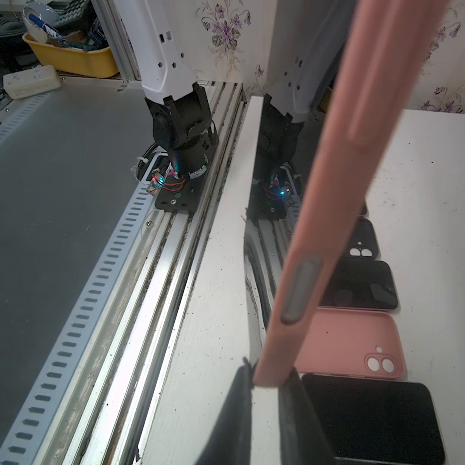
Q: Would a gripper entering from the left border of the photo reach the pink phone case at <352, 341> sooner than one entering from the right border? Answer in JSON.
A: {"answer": "no"}
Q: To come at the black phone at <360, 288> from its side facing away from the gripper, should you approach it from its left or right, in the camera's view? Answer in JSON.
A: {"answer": "right"}
